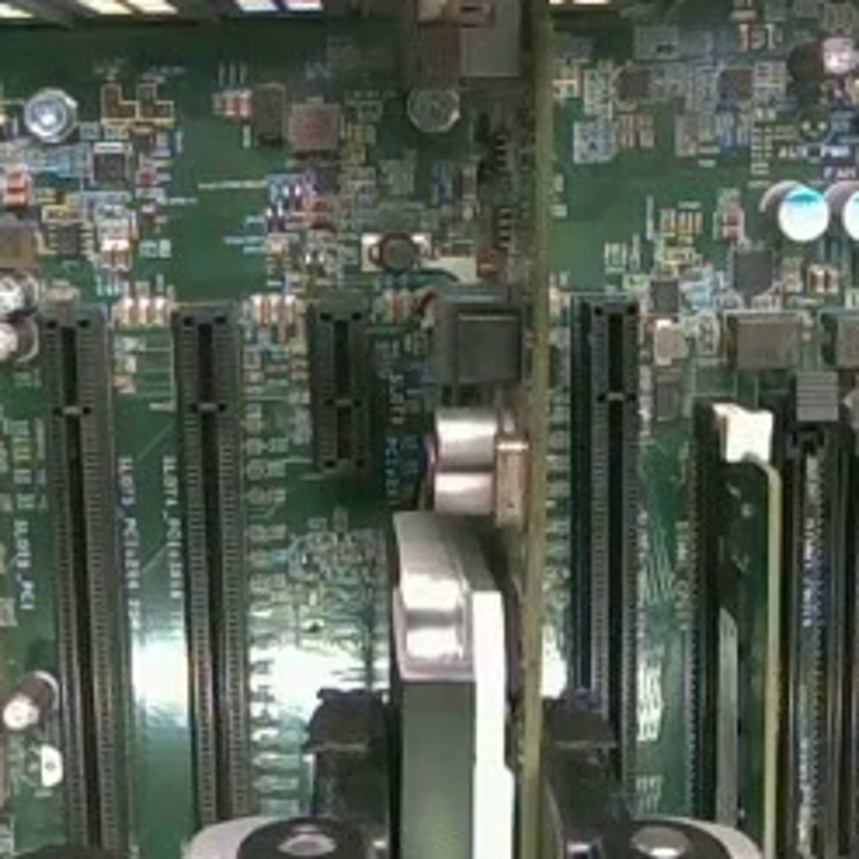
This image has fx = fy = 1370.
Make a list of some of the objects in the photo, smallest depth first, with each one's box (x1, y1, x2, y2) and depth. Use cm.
1. black expansion slot: [306, 299, 379, 476], 21.1 cm
2. black expansion slot: [174, 303, 257, 824], 21.2 cm
3. black expansion slot: [567, 296, 640, 786], 21.2 cm
4. black expansion slot: [689, 400, 741, 828], 21.5 cm
5. black expansion slot: [42, 306, 129, 849], 21.7 cm

